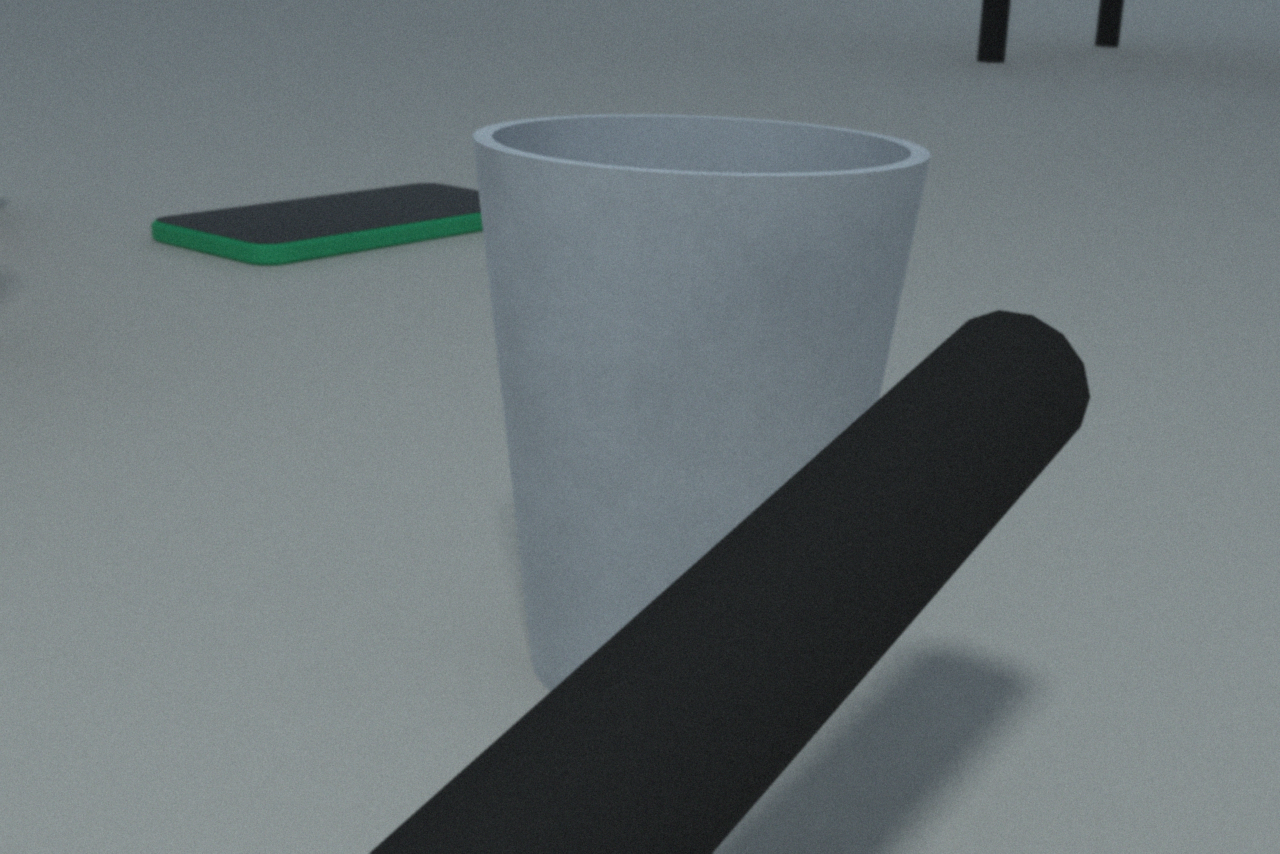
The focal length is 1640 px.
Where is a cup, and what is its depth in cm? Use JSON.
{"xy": [676, 336], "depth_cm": 24.0}
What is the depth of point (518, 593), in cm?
31.8
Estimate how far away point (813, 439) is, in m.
0.25
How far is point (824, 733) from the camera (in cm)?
26.8
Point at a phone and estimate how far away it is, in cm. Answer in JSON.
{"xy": [325, 224], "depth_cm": 63.6}
